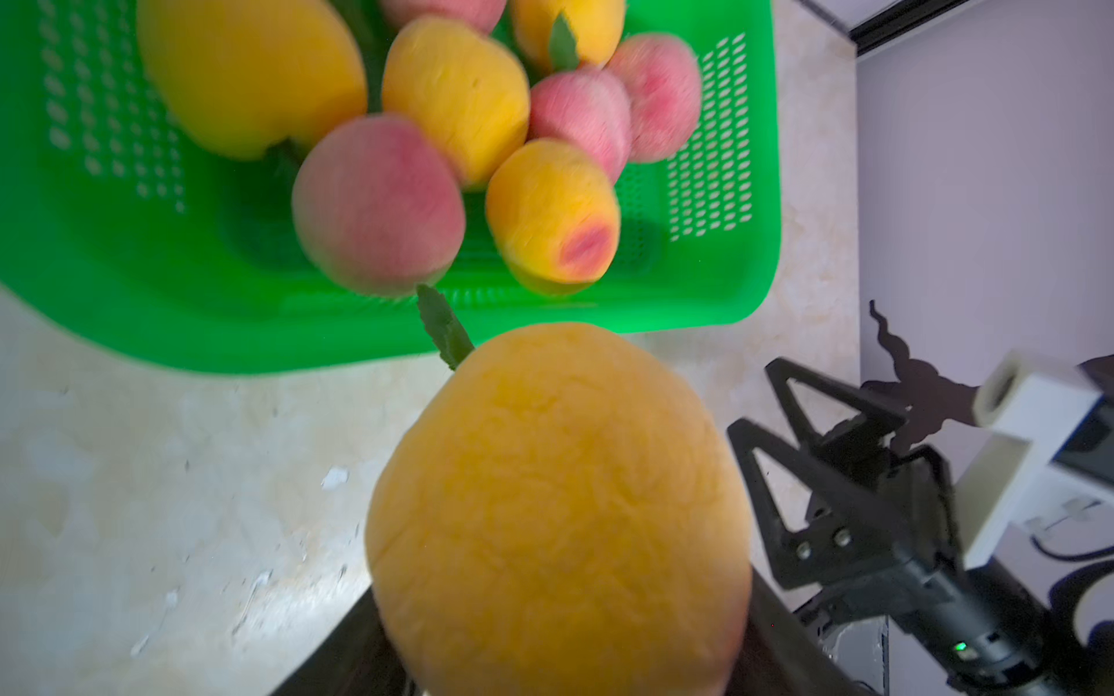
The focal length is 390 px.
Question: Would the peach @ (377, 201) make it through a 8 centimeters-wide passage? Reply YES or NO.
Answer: YES

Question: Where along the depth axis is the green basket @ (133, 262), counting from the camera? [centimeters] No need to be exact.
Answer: It's 12 centimeters away.

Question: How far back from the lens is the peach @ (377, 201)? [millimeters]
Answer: It's roughly 150 millimeters from the lens.

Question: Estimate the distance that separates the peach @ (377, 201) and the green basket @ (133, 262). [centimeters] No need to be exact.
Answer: Best guess: 7 centimeters.

